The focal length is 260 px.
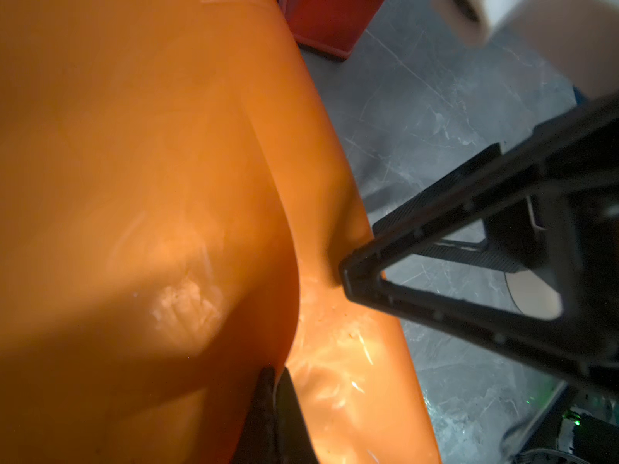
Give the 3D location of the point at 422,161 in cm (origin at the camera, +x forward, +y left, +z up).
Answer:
(23.5, -9.4, 5.6)

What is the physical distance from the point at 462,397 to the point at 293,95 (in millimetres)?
275

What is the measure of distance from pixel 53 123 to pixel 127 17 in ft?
0.128

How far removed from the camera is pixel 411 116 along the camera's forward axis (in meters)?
0.230

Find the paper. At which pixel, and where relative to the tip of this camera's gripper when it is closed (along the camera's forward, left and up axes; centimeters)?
[100,201], offset (-2.2, 5.0, 6.0)

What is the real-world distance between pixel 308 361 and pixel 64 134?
10.9cm

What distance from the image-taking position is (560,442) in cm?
29.8

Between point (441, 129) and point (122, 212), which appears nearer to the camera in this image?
point (122, 212)

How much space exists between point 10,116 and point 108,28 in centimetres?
3.7

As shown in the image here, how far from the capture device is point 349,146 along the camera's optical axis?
0.198 metres

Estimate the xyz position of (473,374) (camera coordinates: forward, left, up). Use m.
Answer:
(0.255, -0.147, -0.121)

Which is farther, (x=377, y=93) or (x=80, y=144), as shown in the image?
(x=377, y=93)

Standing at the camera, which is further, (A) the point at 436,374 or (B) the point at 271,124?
(A) the point at 436,374

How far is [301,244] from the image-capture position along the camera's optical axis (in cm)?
10.5

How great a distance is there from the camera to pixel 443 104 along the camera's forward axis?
0.821 feet

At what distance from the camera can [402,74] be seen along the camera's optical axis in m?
0.228

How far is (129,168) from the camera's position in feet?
0.243

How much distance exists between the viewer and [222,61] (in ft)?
0.291
